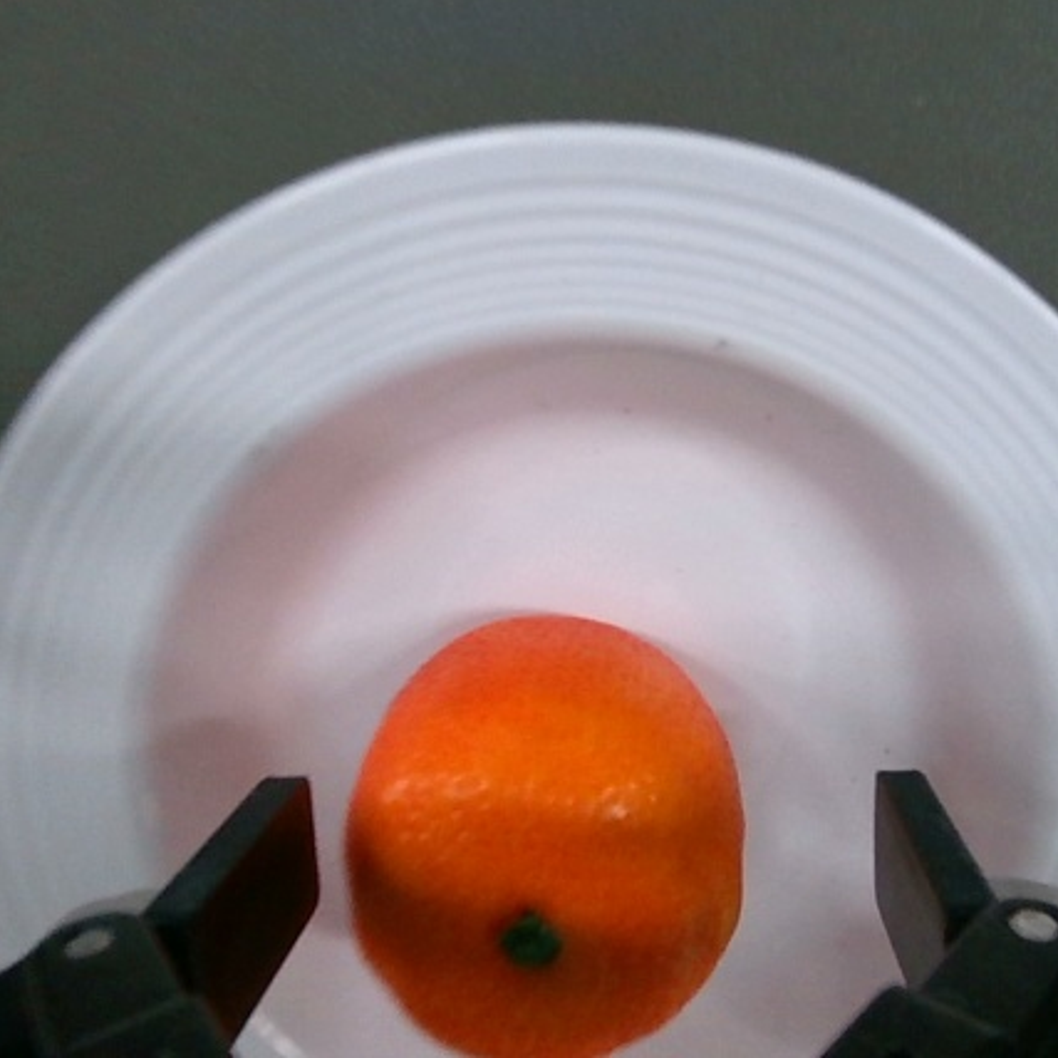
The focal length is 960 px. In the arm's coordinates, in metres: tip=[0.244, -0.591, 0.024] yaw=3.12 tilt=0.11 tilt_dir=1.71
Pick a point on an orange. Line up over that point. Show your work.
Orange: pixel (548, 823)
Going straight down, the gripper lands at: (598, 836)
Offset right in the image ≈ -0.005 m
Offset up in the image ≈ 0.018 m
Image right, in the arm's axes = (cos(yaw), sin(yaw)) = (cos(3.12), sin(3.12)) = (-1.000, 0.022)
Image up, in the arm's axes = (-sin(yaw), cos(yaw)) = (-0.022, -1.000)
Move = offset right × image right + offset up × image up = -0.005 × (-1.000, 0.022) + 0.018 × (-0.022, -1.000) = (0.005, -0.018) m
Target = tip + move = (0.244, -0.591) + (0.005, -0.018) = (0.249, -0.609) m
Distance to move = √(0.005² + (-0.018)²) = 0.019 m
Lined up to begin with (within 0.02 m)? 0.019 < 0.02, so yes
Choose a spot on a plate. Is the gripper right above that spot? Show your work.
Plate: pixel (603, 216)
Going straight down, the gripper lands at: (598, 836)
Offset right in the image ≈ 0.003 m
Offset up in the image ≈ 0.104 m
Image right, in the arm's axes = (cos(yaw), sin(yaw)) = (cos(3.12), sin(3.12)) = (-1.000, 0.022)
Image up, in the arm's axes = (-sin(yaw), cos(yaw)) = (-0.022, -1.000)
Move = offset right × image right + offset up × image up = 0.003 × (-1.000, 0.022) + 0.104 × (-0.022, -1.000) = (-0.005, -0.104) m
Target = tip + move = (0.244, -0.591) + (-0.005, -0.104) = (0.239, -0.695) m
Distance to move = √((-0.005)² + (-0.104)²) = 0.104 m
Lined up (within 0.02 m)? 0.104 ≥ 0.02, so no
